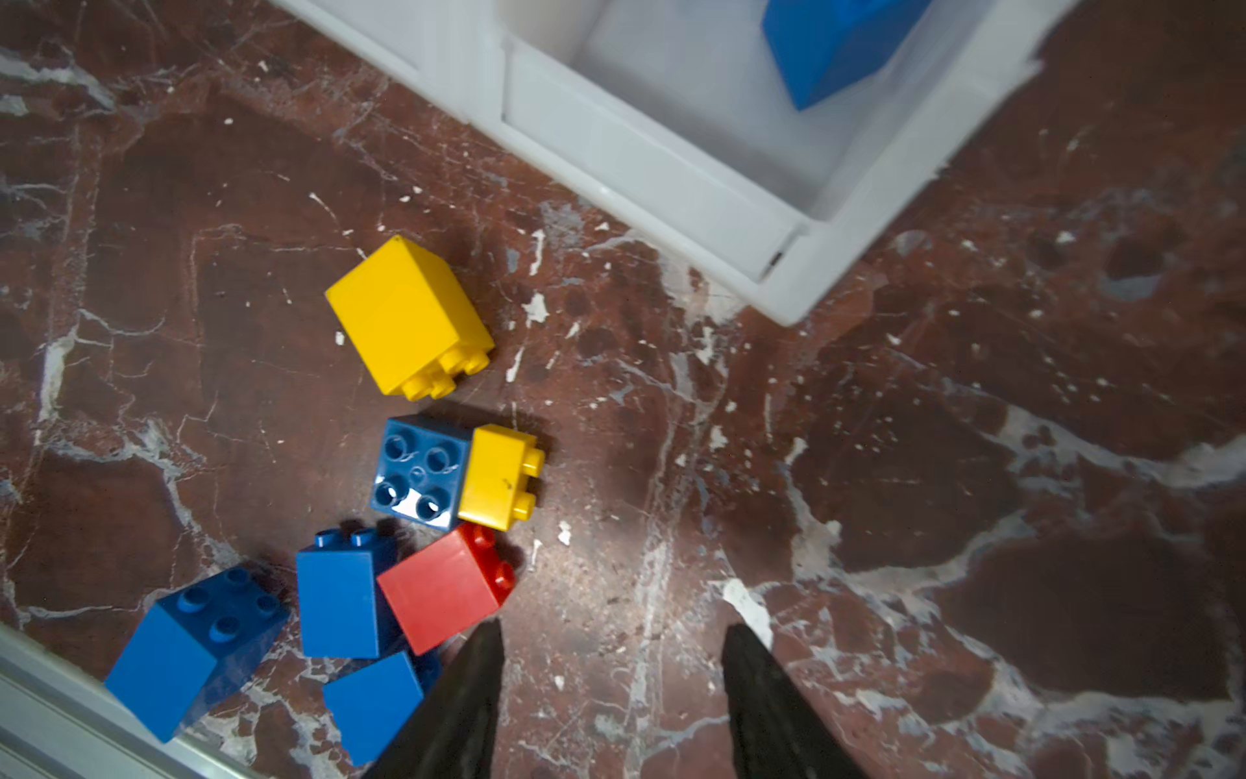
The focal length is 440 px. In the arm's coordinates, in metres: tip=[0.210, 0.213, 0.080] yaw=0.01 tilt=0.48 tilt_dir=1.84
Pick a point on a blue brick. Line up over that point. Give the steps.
Blue brick: pixel (426, 447)
Spot straight below the gripper: (636, 532)
Error right in the picture ≈ -0.075 m
Error up in the picture ≈ 0.031 m
Picture right, in the arm's axes = (cos(yaw), sin(yaw)) = (cos(0.01), sin(0.01)) = (1.000, 0.010)
Picture up, in the arm's axes = (-sin(yaw), cos(yaw)) = (-0.010, 1.000)
Move = error right × picture right + error up × picture up = -0.075 × (1.000, 0.010) + 0.031 × (-0.010, 1.000) = (-0.075, 0.030) m
New position = tip + move = (0.210, 0.213) + (-0.075, 0.030) = (0.135, 0.243) m
Distance to move = √((-0.075)² + 0.030²) = 0.081 m
Lined up before the move (within 0.02 m)? 0.081 ≥ 0.02, so no
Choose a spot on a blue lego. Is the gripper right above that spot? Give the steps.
Blue lego: pixel (201, 642)
Spot straight below the gripper: (636, 532)
Error right in the picture ≈ -0.153 m
Error up in the picture ≈ -0.035 m
Picture right, in the arm's axes = (cos(yaw), sin(yaw)) = (cos(0.01), sin(0.01)) = (1.000, 0.010)
Picture up, in the arm's axes = (-sin(yaw), cos(yaw)) = (-0.010, 1.000)
Move = error right × picture right + error up × picture up = -0.153 × (1.000, 0.010) + (-0.035) × (-0.010, 1.000) = (-0.153, -0.037) m
New position = tip + move = (0.210, 0.213) + (-0.153, -0.037) = (0.057, 0.176) m
Distance to move = √((-0.153)² + (-0.037)²) = 0.157 m
Lined up (within 0.02 m)? 0.157 ≥ 0.02, so no
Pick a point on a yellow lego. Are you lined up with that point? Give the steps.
Yellow lego: pixel (413, 326)
Spot straight below the gripper: (636, 532)
Error right in the picture ≈ -0.071 m
Error up in the picture ≈ 0.070 m
Picture right, in the arm's axes = (cos(yaw), sin(yaw)) = (cos(0.01), sin(0.01)) = (1.000, 0.010)
Picture up, in the arm's axes = (-sin(yaw), cos(yaw)) = (-0.010, 1.000)
Move = error right × picture right + error up × picture up = -0.071 × (1.000, 0.010) + 0.070 × (-0.010, 1.000) = (-0.072, 0.069) m
New position = tip + move = (0.210, 0.213) + (-0.072, 0.069) = (0.138, 0.282) m
Distance to move = √((-0.072)² + 0.069²) = 0.100 m
Lined up (within 0.02 m)? 0.100 ≥ 0.02, so no
